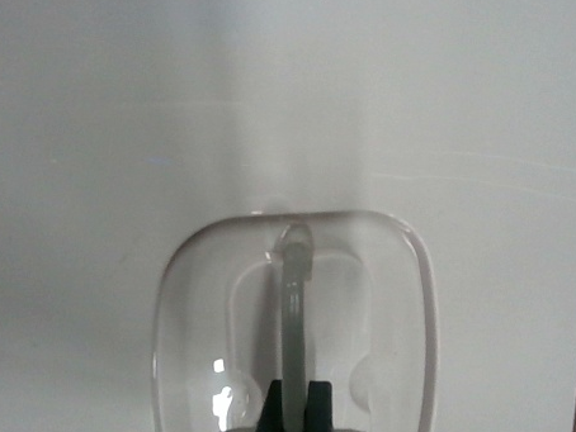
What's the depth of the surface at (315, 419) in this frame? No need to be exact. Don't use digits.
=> Thirteen centimetres
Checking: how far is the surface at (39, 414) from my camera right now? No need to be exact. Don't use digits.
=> Sixteen centimetres
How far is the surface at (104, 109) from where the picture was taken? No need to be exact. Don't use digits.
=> Fifteen centimetres
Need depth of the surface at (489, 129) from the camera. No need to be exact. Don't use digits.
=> Seventeen centimetres
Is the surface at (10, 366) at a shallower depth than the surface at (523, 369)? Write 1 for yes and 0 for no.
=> 1
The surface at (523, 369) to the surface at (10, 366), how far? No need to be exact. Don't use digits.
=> Eighteen centimetres
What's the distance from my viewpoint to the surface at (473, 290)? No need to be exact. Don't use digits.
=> Eighteen centimetres
